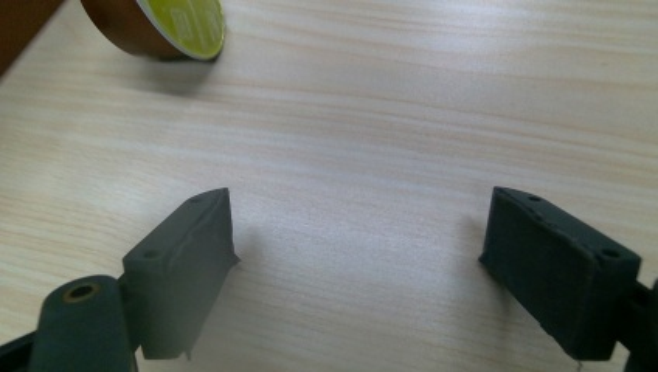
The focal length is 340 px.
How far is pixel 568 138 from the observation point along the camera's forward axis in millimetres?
122

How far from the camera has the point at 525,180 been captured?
11.6 cm

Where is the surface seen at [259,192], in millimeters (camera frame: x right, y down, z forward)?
(-24, 3, 116)

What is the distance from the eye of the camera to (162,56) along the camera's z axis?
128mm

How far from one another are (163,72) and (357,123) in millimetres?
83

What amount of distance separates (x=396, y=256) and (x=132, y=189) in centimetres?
9.3

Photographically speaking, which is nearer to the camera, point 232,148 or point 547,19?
point 232,148

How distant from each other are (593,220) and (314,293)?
0.10 meters

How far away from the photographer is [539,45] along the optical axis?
13.9 centimetres

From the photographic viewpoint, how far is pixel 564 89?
130mm

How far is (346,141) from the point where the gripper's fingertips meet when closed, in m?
0.03

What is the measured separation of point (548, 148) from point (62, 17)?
0.698ft

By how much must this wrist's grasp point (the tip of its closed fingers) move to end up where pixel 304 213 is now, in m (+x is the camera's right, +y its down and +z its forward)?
(-0.017, 0.003, 0.001)

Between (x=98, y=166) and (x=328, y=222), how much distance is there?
86mm

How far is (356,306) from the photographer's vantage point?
0.10 meters

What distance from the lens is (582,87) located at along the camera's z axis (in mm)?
130

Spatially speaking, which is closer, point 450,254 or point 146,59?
point 450,254

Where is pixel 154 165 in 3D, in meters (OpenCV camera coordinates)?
(-0.063, -0.007, 0.122)

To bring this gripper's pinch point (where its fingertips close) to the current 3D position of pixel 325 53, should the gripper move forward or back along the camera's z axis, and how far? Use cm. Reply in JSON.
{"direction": "forward", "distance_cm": 2.8}

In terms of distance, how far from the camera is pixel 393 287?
0.339ft

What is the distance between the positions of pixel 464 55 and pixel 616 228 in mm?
83

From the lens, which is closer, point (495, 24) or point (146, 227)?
point (146, 227)

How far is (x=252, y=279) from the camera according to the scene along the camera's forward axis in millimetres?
105

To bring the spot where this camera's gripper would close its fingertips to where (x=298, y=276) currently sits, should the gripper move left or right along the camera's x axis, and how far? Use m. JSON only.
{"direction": "left", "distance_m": 0.018}

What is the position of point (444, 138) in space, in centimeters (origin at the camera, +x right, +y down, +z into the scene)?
(4.2, -1.7, 12.3)
